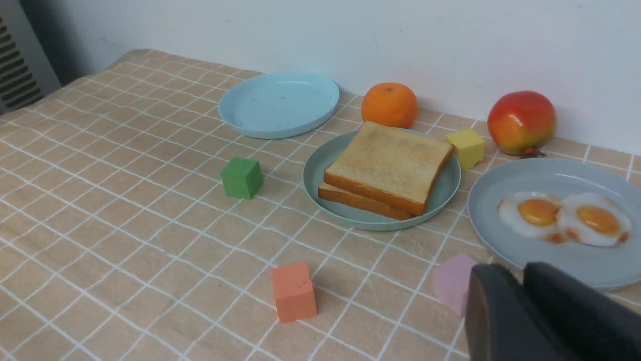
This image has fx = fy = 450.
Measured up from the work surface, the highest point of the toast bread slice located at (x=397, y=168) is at 4.8 centimetres.
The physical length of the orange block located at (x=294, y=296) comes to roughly 4.9 centimetres.
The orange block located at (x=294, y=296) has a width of 3.5 centimetres.
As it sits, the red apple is 7.3 centimetres tall.
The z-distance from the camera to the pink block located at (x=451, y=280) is 39.2 centimetres.
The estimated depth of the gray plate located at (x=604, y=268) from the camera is 42.5 centimetres.
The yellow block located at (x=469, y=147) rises 3.5 centimetres from the work surface.
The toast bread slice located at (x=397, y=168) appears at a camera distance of 50.6 centimetres.
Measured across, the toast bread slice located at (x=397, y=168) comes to 11.0 centimetres.
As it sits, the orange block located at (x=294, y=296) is 3.5 centimetres tall.
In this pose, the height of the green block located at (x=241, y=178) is 3.3 centimetres.
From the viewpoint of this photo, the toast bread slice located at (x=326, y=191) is 52.8 centimetres away.
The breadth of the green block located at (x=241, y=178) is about 5.3 centimetres.
